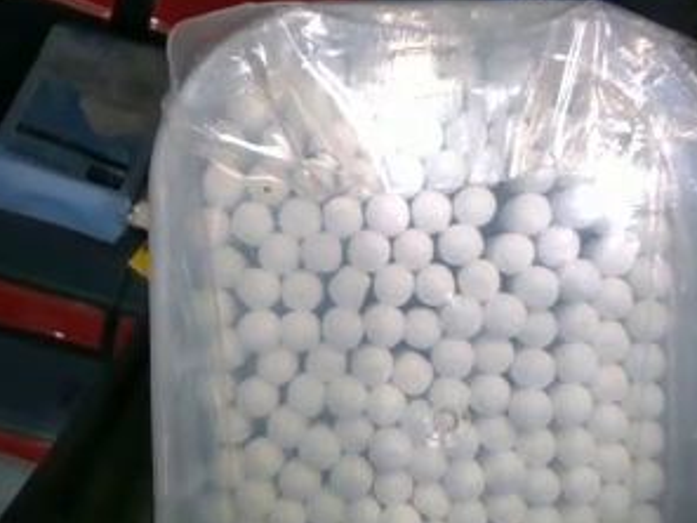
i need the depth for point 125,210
About 67.2 centimetres.
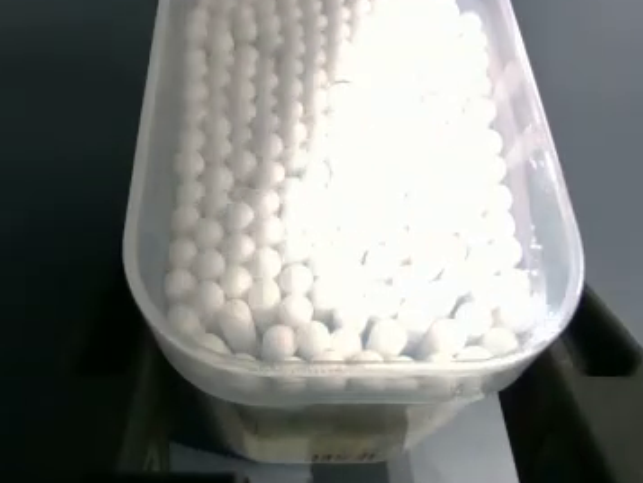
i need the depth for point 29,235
About 17.2 centimetres.
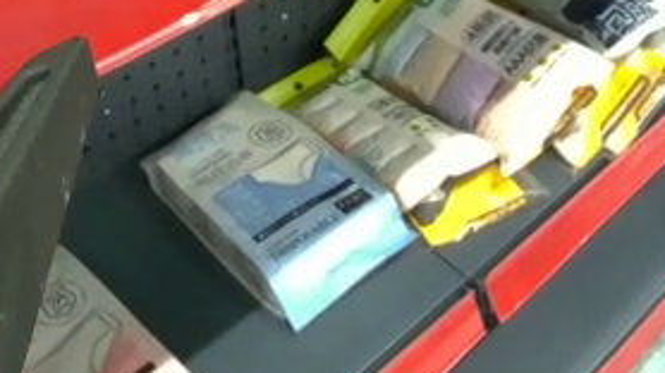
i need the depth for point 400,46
About 74.8 centimetres.
